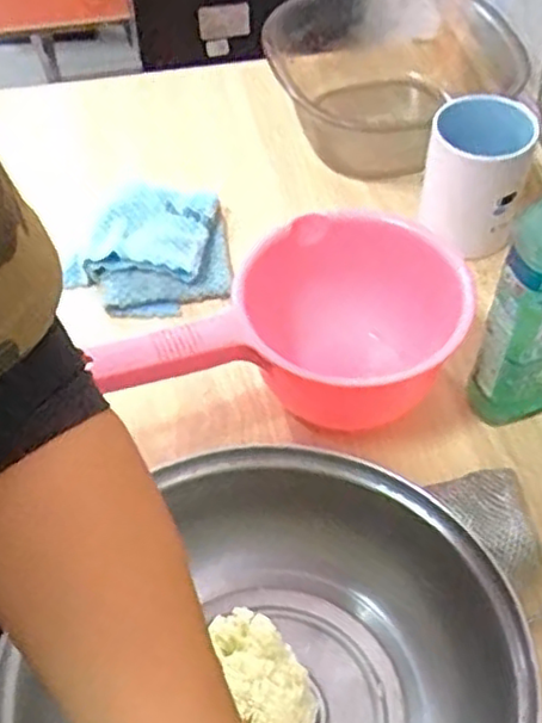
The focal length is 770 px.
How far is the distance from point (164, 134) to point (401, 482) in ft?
1.722

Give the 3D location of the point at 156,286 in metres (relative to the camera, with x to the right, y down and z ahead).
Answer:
(-0.092, -0.055, 0.647)

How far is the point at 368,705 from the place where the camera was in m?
0.435

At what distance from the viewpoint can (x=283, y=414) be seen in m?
0.576

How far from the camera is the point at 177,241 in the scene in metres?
0.667

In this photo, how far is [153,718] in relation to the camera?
9.33 inches

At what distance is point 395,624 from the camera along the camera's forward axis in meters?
0.455

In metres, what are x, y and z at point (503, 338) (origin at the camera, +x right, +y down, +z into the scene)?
(0.152, -0.012, 0.510)

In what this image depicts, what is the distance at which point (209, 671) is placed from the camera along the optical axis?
25.0 cm

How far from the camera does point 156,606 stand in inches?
9.85

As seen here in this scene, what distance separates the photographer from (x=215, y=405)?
58.3cm

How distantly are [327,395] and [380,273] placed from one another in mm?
96

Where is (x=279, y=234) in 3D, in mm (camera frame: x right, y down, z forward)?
(7, -86, 581)

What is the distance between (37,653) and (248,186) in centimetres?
59.2

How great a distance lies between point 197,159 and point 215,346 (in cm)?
36.1

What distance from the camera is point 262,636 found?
402mm
